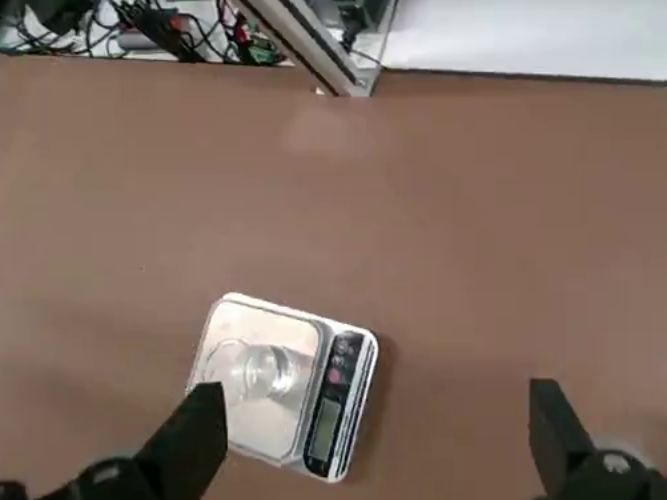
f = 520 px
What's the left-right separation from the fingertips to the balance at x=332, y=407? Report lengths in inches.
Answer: Left 2.8 in
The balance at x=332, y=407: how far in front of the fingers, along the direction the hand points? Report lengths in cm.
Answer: 33.4 cm
